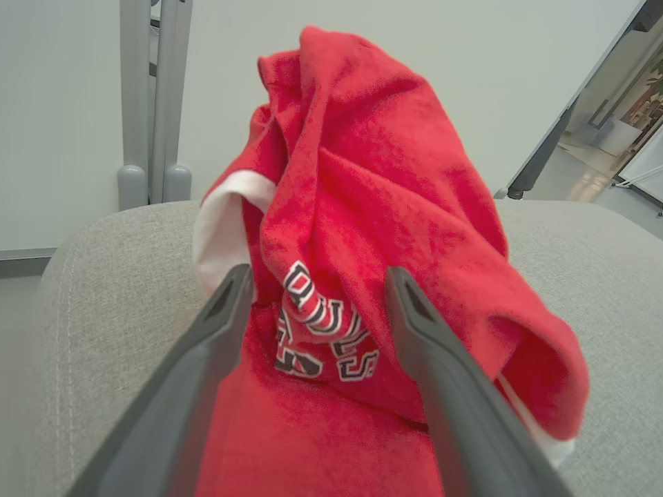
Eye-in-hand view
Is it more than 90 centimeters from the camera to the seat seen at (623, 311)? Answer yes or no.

No.

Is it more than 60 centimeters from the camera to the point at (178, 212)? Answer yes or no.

No.

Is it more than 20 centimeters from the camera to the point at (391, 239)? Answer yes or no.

No.

